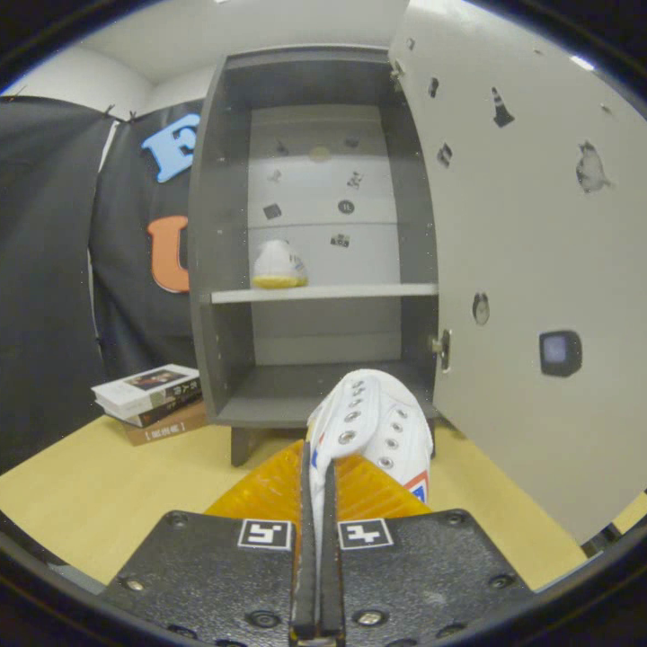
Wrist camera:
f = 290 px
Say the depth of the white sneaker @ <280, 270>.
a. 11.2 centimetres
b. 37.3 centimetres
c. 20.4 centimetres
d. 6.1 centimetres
b
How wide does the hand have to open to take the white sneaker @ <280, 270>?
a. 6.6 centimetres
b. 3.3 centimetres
a
